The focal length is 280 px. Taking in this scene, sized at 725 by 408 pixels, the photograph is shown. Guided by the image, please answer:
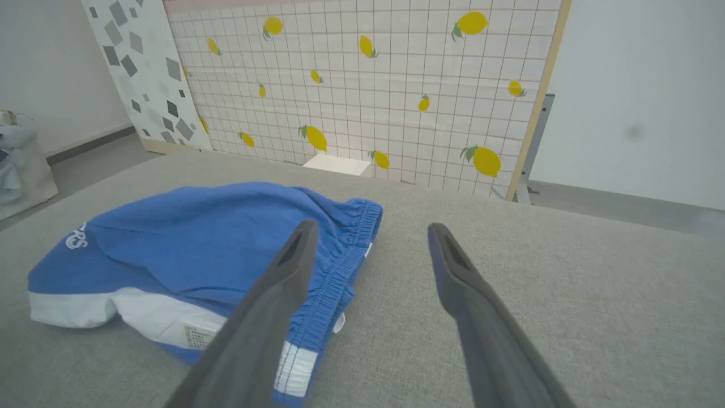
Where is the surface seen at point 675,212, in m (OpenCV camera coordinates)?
(0.968, 0.031, 0.821)

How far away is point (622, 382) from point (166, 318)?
32.3 cm

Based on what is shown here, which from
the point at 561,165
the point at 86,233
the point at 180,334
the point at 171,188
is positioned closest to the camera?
the point at 180,334

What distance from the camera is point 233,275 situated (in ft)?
0.72

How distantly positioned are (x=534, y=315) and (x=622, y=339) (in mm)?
64

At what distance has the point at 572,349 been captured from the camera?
0.20 meters

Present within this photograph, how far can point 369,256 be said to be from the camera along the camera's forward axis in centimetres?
29.0

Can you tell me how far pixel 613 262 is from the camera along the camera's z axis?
0.28m

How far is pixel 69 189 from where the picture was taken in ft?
4.03

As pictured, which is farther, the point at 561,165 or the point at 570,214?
the point at 561,165

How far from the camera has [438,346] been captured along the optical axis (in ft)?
0.69

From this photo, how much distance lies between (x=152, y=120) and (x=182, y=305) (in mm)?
1547

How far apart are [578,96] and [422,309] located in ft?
2.83

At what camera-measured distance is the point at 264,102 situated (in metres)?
1.04

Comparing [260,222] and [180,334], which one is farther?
[260,222]

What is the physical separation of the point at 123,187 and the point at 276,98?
66.4cm

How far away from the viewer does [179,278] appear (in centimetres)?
21.8

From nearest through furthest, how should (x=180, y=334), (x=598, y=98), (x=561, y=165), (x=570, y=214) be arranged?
1. (x=180, y=334)
2. (x=570, y=214)
3. (x=598, y=98)
4. (x=561, y=165)

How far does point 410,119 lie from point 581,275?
68.1 cm

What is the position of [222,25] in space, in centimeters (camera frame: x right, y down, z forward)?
(-47.3, -59.9, 93.5)

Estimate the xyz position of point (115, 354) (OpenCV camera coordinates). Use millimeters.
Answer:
(-198, 122, 216)

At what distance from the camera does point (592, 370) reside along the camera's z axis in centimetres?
18.9
